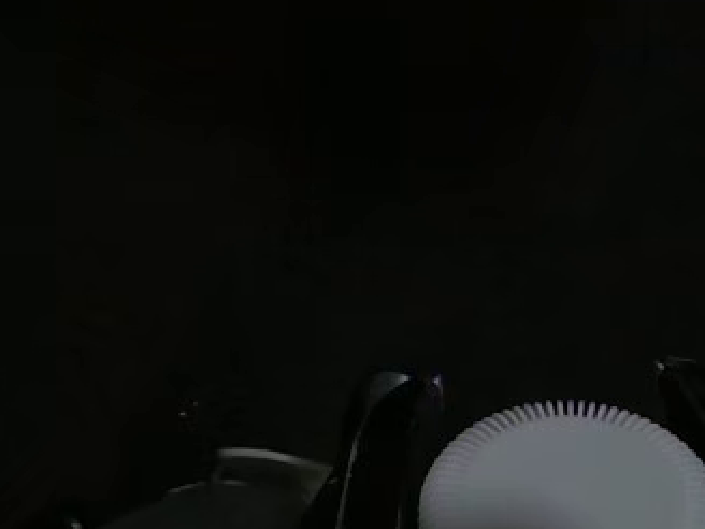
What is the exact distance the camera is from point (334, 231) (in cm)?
65.1

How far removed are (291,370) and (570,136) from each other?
0.27 meters

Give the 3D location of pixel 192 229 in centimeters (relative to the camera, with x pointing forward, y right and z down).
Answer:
(66.9, -11.7, -2.7)

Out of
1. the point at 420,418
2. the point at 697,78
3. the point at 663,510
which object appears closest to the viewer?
the point at 663,510

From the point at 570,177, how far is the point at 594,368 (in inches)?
5.61

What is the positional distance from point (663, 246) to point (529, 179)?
11.0 cm

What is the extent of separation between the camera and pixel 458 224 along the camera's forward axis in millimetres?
637

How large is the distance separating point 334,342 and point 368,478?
0.57m

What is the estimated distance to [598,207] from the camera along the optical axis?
2.041ft

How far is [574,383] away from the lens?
2.051 feet

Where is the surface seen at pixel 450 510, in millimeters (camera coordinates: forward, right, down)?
(72, 8, 21)

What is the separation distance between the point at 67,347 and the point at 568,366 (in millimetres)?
375

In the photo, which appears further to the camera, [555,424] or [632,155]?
[632,155]

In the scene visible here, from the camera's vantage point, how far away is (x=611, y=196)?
621 millimetres

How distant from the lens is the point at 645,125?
616 mm

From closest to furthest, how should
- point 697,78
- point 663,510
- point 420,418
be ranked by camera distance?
point 663,510 < point 420,418 < point 697,78

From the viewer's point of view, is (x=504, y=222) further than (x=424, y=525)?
Yes

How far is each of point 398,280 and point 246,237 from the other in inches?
4.66

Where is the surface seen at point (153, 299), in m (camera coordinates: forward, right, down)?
(0.674, -0.146, 0.026)

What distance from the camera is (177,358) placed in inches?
26.38

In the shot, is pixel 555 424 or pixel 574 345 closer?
pixel 555 424

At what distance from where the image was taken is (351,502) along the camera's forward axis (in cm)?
8.0

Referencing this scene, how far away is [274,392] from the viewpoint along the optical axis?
658mm
